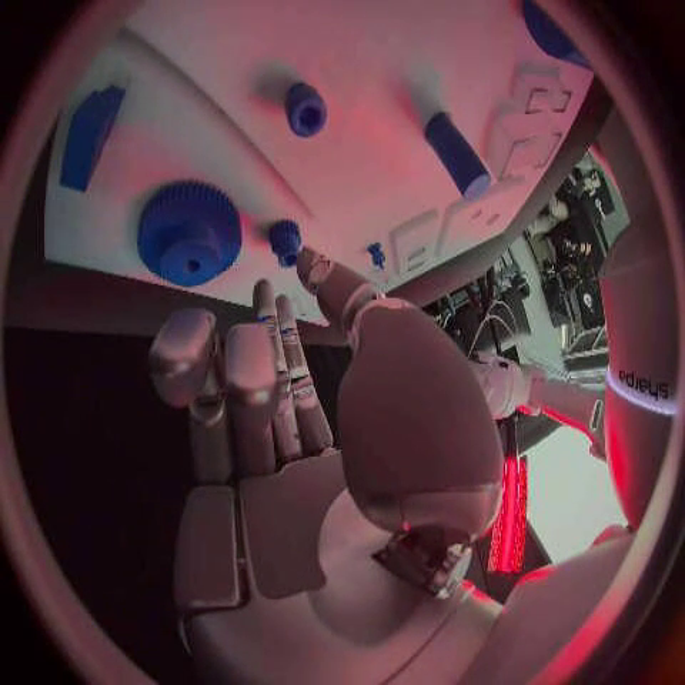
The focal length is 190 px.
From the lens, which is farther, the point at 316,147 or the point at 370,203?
the point at 370,203

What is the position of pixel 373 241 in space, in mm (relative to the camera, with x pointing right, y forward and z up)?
(36, 181, 81)

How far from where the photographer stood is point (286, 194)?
9.9 centimetres

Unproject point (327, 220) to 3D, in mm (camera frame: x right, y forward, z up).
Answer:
(-7, 131, 72)

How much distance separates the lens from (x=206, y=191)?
0.229ft

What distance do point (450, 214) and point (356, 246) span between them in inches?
4.15

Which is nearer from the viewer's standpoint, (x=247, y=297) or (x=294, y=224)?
(x=294, y=224)

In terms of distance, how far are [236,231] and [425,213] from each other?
0.544 ft

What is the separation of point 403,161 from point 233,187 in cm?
10.3

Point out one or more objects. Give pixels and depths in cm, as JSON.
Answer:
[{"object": "small blue peg", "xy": [286, 239], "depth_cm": 11.5}, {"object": "blue cylinder", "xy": [457, 156], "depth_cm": 6.3}, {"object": "blue gear", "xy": [190, 230], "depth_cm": 7.1}]

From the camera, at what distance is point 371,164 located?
0.319ft

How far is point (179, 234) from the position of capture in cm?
6.9

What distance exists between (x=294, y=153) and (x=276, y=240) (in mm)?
50

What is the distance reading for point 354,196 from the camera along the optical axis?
118 mm

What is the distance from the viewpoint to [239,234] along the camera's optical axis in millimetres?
97

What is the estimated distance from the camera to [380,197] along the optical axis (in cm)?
12.7

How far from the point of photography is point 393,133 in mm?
79

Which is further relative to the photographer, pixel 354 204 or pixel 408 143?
pixel 354 204
